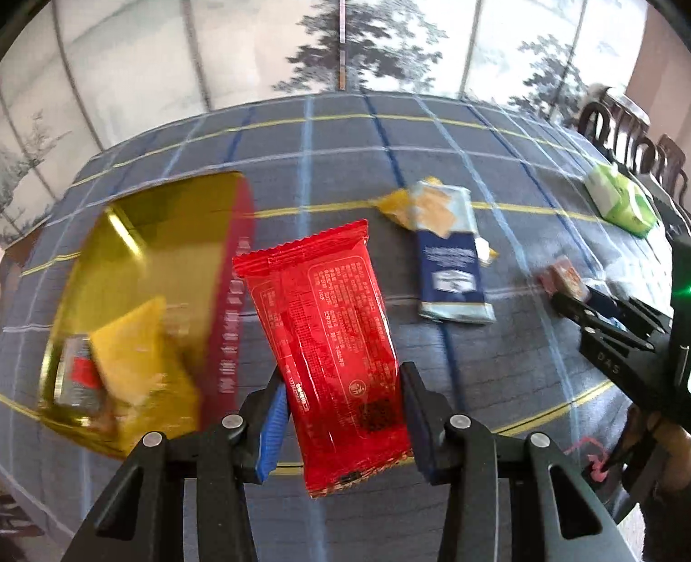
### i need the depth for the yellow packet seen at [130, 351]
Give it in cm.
Approximately 13.8cm.

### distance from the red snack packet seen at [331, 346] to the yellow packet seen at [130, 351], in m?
Approximately 0.140m.

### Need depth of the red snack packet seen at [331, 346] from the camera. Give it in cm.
Approximately 10.3cm.

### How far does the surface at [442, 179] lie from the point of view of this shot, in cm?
Approximately 29.6cm.

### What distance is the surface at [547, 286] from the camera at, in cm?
Approximately 21.3cm.

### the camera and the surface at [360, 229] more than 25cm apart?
No.

